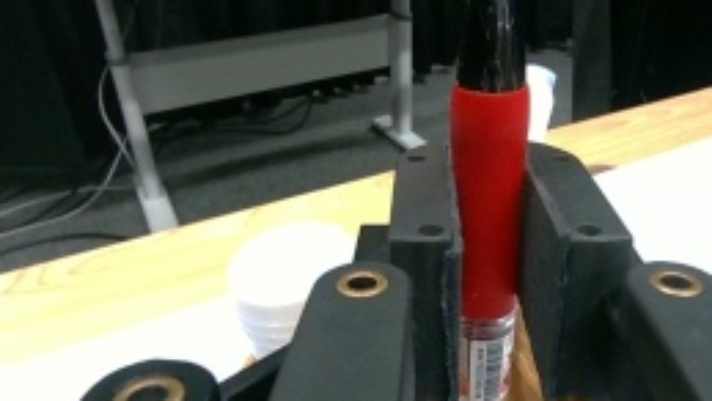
Let me know the depth of point (306, 245).
[a] 18cm [b] 12cm
b
Tell me if point (633, 270) is farther away than point (328, 28).
[a] Yes [b] No
b
For point (617, 61) and point (397, 83), whose distance to the camera is larger?
[a] point (617, 61) [b] point (397, 83)
b
Which would the camera see as farther away: point (114, 303) or point (160, 133)?
[a] point (160, 133) [b] point (114, 303)
a
